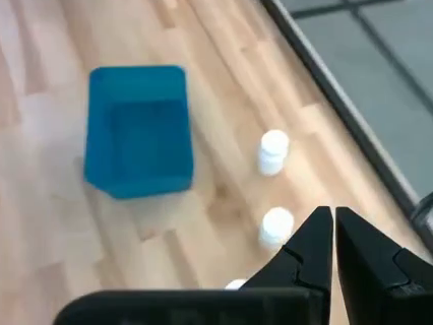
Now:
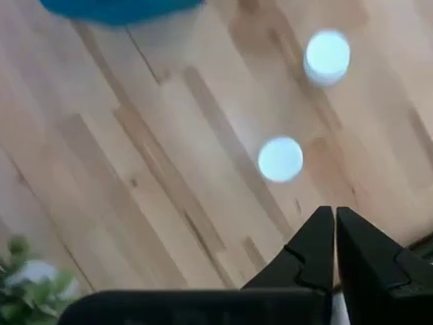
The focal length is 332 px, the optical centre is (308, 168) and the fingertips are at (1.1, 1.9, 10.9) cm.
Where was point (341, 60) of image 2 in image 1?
[287, 226]
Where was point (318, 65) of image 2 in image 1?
[271, 228]
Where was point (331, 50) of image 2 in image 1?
[281, 219]
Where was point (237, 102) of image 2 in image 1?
[203, 257]
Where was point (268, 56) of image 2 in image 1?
[232, 226]
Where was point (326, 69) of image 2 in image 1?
[275, 232]
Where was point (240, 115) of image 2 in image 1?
[204, 267]
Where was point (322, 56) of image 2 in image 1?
[274, 223]
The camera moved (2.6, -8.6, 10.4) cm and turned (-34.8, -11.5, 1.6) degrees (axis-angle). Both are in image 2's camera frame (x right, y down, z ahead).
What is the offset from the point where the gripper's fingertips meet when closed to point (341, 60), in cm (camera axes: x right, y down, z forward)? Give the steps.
Match in image 1: (287, 226)
Lens distortion: small
Without the rotation = (287, 226) rotated by (34.8, 11.5, -1.6) degrees = (356, 12)
Disparity in y = 12 - 60 = -48 px
Pixels from centre = 12 - 168 = -156 px
Depth = (focal length · move down - pixels from centre · move ahead) / disparity = (332 · (-8.6) - (-156) · 10.4) / (-48) = (-2855.2 - (-1622.4)) / (-48) = -1232.8 / (-48) = 25.7 cm
Right of the camera = (x - centre x) · depth / focal length = (341 - 308) · 25.7 / 332 = 2.6 cm
Down from the camera = (y - centre y) · depth / focal length = (60 - 168) · 25.7 / 332 = -8.4 cm
Offset = (right, down, depth) - fingertips = (2.6, -8.4, 25.7) - (1.1, 1.9, 10.9) = (1.5, -10.3, 14.8) cm
Between the fingers? no
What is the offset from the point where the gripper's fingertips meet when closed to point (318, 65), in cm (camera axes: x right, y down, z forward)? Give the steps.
Match in image 1: (271, 228)
Lens distortion: small
Without the rotation = (271, 228) rotated by (34.8, 11.5, -1.6) degrees = (339, 16)
Disparity in y = 16 - 65 = -49 px
Pixels from centre = 16 - 168 = -152 px
Depth = (focal length · move down - pixels from centre · move ahead) / disparity = (332 · (-8.6) - (-152) · 10.4) / (-49) = (-2855.2 - (-1580.8)) / (-49) = -1274.4 / (-49) = 26.0 cm
Right of the camera = (x - centre x) · depth / focal length = (318 - 308) · 26.0 / 332 = 0.8 cm
Down from the camera = (y - centre y) · depth / focal length = (65 - 168) · 26.0 / 332 = -8.1 cm
Offset = (right, down, depth) - fingertips = (0.8, -8.1, 26.0) - (1.1, 1.9, 10.9) = (-0.3, -10.0, 15.1) cm
Between the fingers? no
